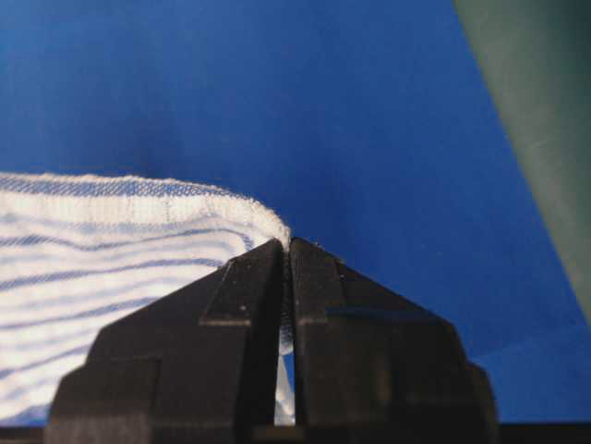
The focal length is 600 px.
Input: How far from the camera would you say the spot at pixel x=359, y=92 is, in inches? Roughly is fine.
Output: 15
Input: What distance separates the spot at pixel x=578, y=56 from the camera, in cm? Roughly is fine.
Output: 38
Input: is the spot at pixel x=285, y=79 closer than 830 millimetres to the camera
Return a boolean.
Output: True
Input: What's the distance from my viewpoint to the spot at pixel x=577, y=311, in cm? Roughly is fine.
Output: 33
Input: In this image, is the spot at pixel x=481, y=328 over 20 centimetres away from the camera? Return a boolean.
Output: True
